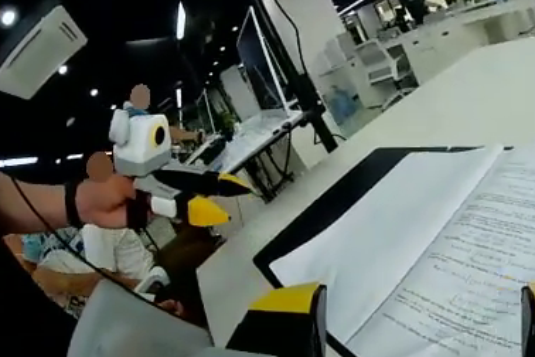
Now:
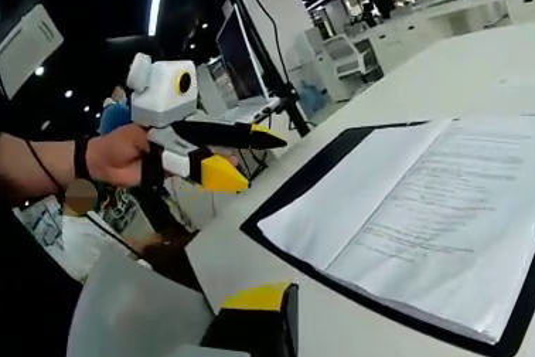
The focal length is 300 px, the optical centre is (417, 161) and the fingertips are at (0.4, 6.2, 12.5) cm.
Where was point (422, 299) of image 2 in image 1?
out of view
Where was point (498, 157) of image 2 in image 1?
out of view
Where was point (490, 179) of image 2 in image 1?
out of view
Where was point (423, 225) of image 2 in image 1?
[473, 302]
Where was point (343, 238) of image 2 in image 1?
[368, 304]
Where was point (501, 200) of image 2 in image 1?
out of view
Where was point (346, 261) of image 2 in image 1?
[371, 338]
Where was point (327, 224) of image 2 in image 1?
[351, 277]
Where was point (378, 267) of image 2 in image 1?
[414, 354]
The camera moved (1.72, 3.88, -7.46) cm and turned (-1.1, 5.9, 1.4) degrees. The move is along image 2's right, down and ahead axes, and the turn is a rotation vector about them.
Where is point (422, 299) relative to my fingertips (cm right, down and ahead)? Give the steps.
Match in image 1: out of view, so can't triangulate
Depth by eye ≈ 20.9 cm
Right of the camera ≈ 0.4 cm
Down from the camera ≈ 10.4 cm
From the fingertips = (right, down, depth) − fingertips = (0.4, 10.4, 20.9) − (0.4, 6.2, 12.5) = (0.0, 4.2, 8.4) cm
Would closing now pinch that exact spot? no
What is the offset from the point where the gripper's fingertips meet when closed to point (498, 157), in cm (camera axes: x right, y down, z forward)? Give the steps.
Match in image 1: out of view, so can't triangulate
Depth by eye ≈ 33.5 cm
Right of the camera ≈ 9.3 cm
Down from the camera ≈ -0.4 cm
From the fingertips = (right, down, depth) − fingertips = (9.3, -0.4, 33.5) − (0.4, 6.2, 12.5) = (8.9, -6.6, 21.0) cm
Would closing now pinch that exact spot? no
